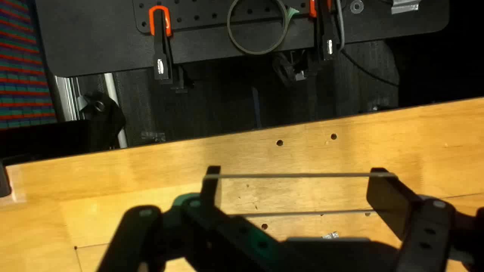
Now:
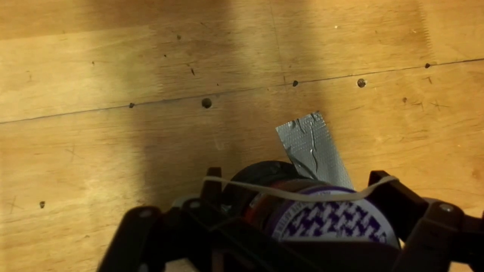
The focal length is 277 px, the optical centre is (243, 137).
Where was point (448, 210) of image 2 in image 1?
on the gripper
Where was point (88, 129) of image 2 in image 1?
hidden
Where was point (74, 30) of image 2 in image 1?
[185, 183]
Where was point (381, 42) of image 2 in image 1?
hidden
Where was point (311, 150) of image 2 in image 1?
hidden
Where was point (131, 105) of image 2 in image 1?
hidden
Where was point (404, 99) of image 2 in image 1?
hidden
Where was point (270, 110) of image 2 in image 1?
[304, 231]
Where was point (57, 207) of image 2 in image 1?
out of view
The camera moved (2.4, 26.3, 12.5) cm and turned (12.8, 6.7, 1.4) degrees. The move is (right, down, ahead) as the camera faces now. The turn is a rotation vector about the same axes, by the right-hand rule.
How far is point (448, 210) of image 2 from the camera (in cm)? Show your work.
In image 1: it moves with the camera, so can't triangulate
Estimated depth ≈ 11.3 cm
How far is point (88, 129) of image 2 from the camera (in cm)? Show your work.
In image 1: hidden, so can't triangulate
Estimated depth ≈ 25.0 cm
